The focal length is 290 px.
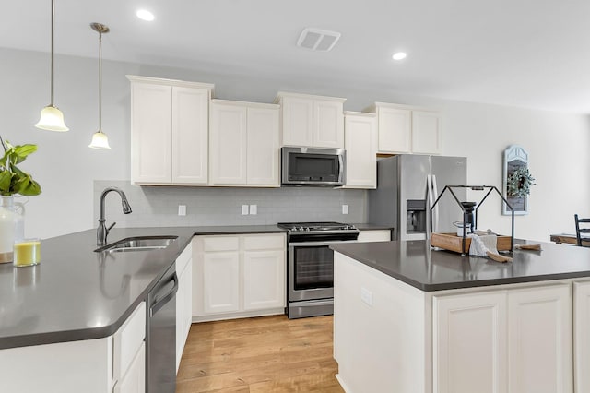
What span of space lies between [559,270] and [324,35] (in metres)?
2.46

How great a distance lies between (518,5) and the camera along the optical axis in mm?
2256

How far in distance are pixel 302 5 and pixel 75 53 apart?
2575mm

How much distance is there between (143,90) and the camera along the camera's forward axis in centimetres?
297

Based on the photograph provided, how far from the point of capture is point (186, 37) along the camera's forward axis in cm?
273

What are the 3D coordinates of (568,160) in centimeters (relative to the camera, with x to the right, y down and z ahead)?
(490, -65, 512)

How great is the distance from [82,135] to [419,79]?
13.5 feet

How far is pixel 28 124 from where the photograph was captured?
3.04 m

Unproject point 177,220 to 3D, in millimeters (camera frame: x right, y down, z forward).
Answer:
(-1399, 291, 3396)

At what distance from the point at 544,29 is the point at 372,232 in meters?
2.52

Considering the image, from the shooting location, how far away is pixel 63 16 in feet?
7.97

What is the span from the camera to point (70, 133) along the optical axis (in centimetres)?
314

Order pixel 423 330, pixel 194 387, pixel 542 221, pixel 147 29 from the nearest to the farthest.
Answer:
pixel 423 330
pixel 194 387
pixel 147 29
pixel 542 221

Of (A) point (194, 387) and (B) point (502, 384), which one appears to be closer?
(B) point (502, 384)

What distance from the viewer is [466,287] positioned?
1.14m

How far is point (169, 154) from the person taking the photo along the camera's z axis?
3.06 meters

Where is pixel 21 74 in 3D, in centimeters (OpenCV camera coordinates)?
(-289, -129, 301)

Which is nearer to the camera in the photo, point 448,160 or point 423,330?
point 423,330

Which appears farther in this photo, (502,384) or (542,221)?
(542,221)

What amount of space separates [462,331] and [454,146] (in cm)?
403

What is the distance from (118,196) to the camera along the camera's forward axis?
3242mm

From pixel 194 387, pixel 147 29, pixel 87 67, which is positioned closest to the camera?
pixel 194 387

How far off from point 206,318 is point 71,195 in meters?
2.02
